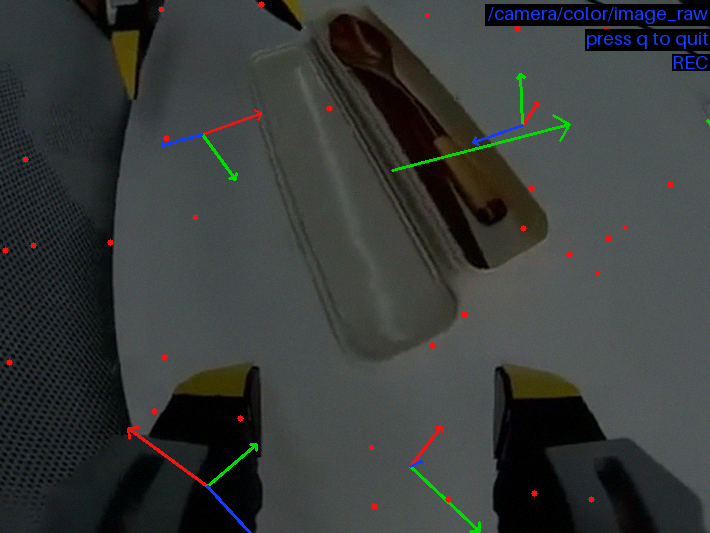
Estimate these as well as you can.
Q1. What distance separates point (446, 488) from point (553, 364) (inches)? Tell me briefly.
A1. Taking depth into account, point (446, 488) and point (553, 364) are 3.0 inches apart.

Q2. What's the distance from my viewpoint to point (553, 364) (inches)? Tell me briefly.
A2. Seen from the camera, point (553, 364) lies at a depth of 5.4 inches.

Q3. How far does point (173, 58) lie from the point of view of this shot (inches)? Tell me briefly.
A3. The range from the camera to point (173, 58) is 9.8 inches.

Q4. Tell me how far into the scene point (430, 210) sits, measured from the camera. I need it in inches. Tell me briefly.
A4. The camera sees point (430, 210) at a depth of 6.4 inches.

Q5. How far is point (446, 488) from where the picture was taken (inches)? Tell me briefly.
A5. Point (446, 488) is at a depth of 4.8 inches.

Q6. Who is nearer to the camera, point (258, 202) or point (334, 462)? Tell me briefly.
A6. Comparing how far point (258, 202) and point (334, 462) are from the camera, the nearer is point (334, 462).

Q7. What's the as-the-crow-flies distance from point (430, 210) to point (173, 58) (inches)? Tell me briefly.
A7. Point (173, 58) lies at a distance from point (430, 210) of about 11.2 inches.

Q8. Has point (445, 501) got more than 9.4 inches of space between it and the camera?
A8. No

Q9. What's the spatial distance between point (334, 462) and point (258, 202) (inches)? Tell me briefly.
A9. Measured point to point, point (334, 462) and point (258, 202) are 5.4 inches apart.

